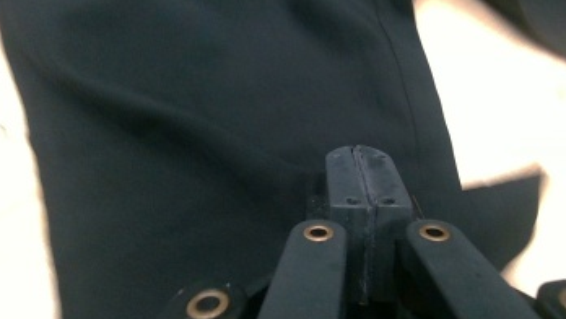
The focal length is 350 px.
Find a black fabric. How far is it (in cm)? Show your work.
Location: (205, 70)
Opposite edges: (38, 159), (429, 75)
Span in pixels = sqrt((429 - 38)^2 + (159 - 75)^2) = 400 px
Real span: about 20.1 cm
Distance = focal length * real span / span in pixels = 350 * 20.1 / 400 = 17.6 cm
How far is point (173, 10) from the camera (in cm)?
19.9
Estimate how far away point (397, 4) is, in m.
0.220
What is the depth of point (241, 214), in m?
0.157
